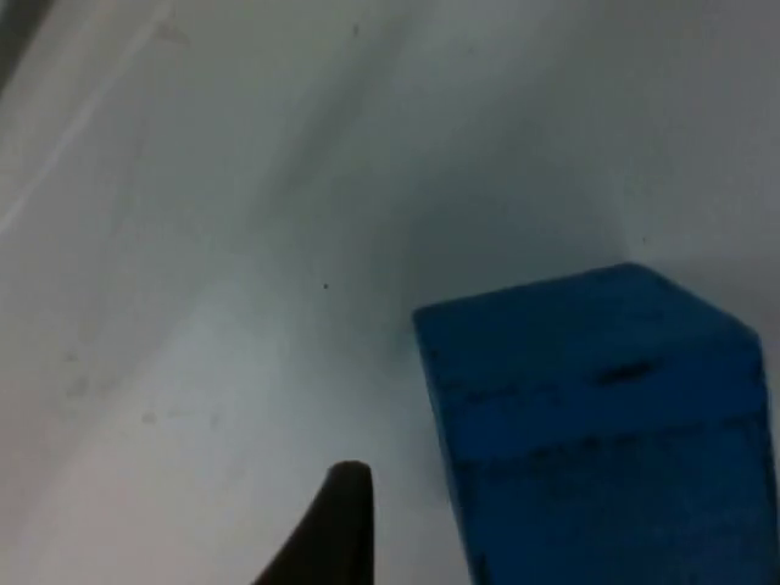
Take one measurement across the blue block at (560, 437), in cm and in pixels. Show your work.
Real span ≈ 5.2 cm
Opposite edges: (443, 449), (768, 417)
Span in the image = sqrt((768 - 443)^2 + (449 - 417)^2) = 327 px
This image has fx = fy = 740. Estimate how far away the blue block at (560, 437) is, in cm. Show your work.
Distance = focal length * real span / span in the image = 740 * 5.2 / 327 = 11.8 cm
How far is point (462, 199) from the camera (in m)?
0.16
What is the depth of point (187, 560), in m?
0.18
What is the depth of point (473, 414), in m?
0.12
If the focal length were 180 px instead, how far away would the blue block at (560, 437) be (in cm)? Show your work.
Distance = focal length * real span / span in the image = 180 * 5.2 / 327 = 2.9 cm
